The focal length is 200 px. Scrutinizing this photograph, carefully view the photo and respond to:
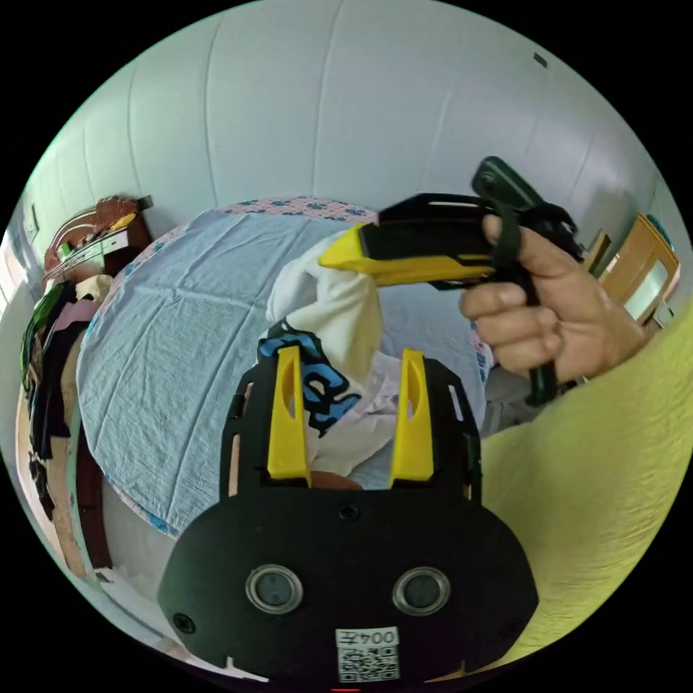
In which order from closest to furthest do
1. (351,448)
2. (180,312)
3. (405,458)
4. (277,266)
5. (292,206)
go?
(405,458), (351,448), (180,312), (277,266), (292,206)

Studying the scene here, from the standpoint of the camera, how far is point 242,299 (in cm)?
51.2

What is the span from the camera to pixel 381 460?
352 mm

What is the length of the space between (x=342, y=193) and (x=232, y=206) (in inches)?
25.25

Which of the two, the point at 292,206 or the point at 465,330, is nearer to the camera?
the point at 465,330

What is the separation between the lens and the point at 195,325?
0.45 meters

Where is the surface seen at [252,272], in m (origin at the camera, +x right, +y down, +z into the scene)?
(-0.308, -0.256, 0.574)

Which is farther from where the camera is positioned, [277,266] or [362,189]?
[362,189]

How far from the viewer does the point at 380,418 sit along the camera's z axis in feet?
1.24

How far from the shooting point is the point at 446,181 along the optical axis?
88.1 cm

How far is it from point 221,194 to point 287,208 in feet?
1.76

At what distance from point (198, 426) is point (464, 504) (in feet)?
1.50

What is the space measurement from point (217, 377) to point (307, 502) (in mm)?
442

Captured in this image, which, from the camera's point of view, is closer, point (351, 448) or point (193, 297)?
point (351, 448)

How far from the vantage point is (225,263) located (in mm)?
587

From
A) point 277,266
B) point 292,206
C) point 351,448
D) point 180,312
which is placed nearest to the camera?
point 351,448

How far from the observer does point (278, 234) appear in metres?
0.71

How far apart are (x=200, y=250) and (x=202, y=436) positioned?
711 millimetres

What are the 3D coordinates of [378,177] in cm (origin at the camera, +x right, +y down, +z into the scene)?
(16.5, -100.3, 90.6)

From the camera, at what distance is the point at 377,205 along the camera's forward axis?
1052 millimetres

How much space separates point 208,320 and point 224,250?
36.0 cm

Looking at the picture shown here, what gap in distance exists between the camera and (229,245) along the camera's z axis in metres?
0.64

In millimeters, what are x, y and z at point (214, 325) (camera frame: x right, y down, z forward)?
(-348, -71, 457)
